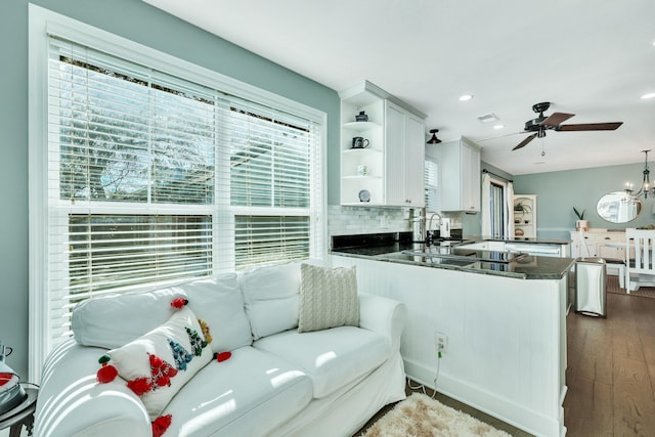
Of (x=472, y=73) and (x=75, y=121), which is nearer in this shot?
(x=75, y=121)

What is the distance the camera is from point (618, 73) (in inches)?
101

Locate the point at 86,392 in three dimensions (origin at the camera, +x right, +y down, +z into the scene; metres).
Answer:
(-0.80, 0.58, 1.00)

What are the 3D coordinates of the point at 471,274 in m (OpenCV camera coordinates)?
(0.95, 0.37, 1.98)

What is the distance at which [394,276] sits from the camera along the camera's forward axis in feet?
7.88

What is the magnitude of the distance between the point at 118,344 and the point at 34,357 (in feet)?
1.60

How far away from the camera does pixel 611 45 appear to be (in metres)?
2.15

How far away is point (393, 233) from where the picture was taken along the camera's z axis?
3766 millimetres

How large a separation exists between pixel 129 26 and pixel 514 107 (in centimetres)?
364

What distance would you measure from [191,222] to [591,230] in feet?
27.3

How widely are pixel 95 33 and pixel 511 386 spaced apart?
3150mm

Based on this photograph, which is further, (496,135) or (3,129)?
(496,135)

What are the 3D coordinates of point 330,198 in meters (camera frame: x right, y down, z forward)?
(0.03, -0.20, 2.97)

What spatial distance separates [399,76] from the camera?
2.70m

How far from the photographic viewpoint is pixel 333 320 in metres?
1.97

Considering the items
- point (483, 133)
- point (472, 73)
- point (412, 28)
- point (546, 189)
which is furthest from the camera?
point (546, 189)

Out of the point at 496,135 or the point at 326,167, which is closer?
the point at 326,167

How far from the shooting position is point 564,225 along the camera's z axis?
7.37m

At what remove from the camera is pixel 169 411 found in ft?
3.75

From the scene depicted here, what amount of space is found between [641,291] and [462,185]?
12.2 feet

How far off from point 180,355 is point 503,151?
5828mm

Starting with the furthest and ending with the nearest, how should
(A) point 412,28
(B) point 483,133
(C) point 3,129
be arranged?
1. (B) point 483,133
2. (A) point 412,28
3. (C) point 3,129

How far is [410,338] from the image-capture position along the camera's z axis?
2.30 m
